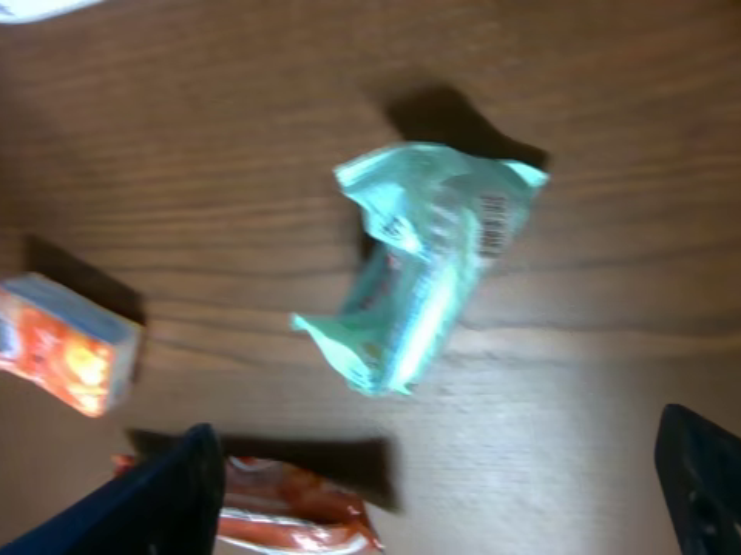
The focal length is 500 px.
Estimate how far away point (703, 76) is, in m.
0.183
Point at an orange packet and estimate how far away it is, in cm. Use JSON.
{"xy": [62, 341], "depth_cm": 25.4}
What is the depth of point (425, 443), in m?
0.266
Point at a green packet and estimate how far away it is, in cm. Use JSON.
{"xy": [442, 199], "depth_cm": 17.8}
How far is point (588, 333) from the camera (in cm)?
22.6
